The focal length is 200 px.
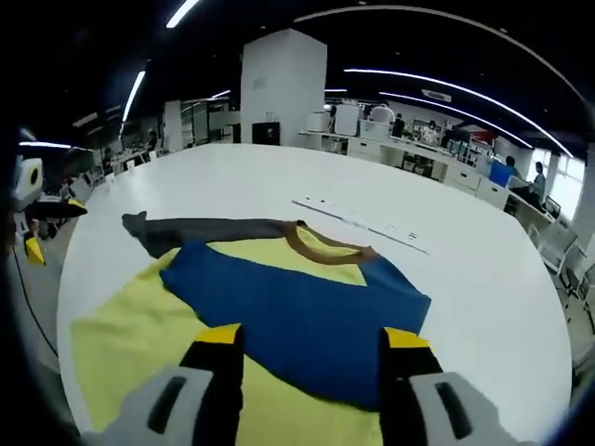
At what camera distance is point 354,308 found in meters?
0.194

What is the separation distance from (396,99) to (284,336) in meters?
6.824

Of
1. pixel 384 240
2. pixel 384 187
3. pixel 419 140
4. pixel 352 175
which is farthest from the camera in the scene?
pixel 419 140

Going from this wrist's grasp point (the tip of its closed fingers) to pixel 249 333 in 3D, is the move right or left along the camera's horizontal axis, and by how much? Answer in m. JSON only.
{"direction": "left", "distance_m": 0.065}

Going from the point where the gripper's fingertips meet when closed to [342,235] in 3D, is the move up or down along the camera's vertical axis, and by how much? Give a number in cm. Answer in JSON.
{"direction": "up", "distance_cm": 5.9}

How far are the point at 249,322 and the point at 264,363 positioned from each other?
1.76 inches

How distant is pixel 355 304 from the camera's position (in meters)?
0.198

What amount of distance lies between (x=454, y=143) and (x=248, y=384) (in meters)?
6.000

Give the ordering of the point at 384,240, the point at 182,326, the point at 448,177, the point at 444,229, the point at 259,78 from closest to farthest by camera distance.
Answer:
the point at 182,326 < the point at 384,240 < the point at 444,229 < the point at 448,177 < the point at 259,78

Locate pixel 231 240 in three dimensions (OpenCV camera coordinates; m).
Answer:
(-0.116, 0.004, 0.286)

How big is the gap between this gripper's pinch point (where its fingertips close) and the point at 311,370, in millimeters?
57

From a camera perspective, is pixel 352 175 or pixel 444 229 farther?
pixel 352 175

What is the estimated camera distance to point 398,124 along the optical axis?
437.5cm

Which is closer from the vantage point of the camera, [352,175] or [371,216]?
[371,216]

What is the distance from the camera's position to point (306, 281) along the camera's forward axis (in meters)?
0.225

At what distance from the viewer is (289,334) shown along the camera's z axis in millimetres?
166

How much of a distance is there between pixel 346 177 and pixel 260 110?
2578 mm

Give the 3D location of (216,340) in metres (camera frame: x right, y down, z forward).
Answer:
(-0.049, 0.055, 0.086)

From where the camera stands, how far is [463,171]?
1.433m

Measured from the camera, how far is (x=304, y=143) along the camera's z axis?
8.770ft

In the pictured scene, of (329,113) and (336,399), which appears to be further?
(329,113)

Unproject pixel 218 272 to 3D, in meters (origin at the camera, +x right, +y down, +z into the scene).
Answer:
(-0.110, 0.043, 0.222)

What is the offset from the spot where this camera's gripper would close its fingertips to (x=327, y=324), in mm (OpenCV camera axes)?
(8, 29, 49)

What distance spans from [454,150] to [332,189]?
216.31 inches

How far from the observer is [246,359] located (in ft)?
0.468

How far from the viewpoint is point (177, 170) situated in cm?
71.9

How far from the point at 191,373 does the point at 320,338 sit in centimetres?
12.9
